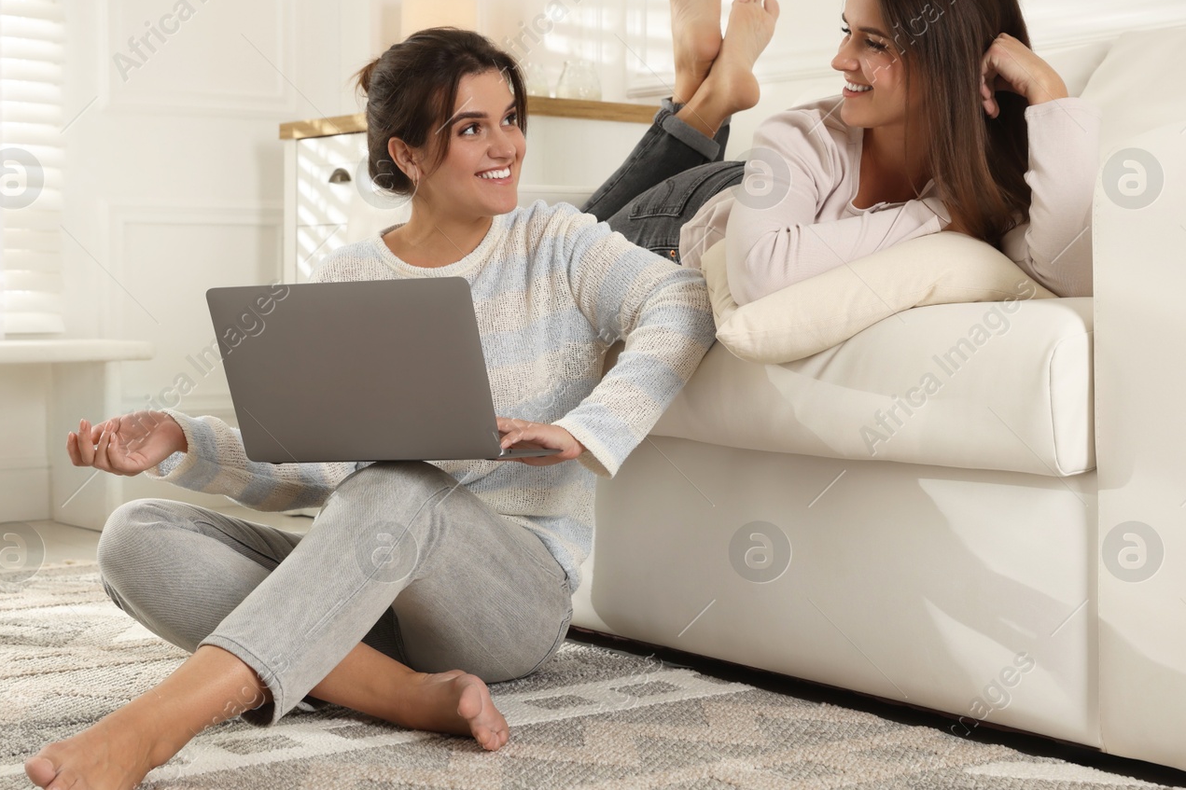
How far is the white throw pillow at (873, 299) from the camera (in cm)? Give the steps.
Opposite edges: (711, 306), (1051, 293)
True size ~ 35.2 cm
Size in pixels = sqrt((1051 - 711)**2 + (306 - 293)**2) = 340 px
Focal length ~ 1400 px
Depth = focal length * true size / size in pixels = 1400 * 35.2 / 340 = 144.9 cm
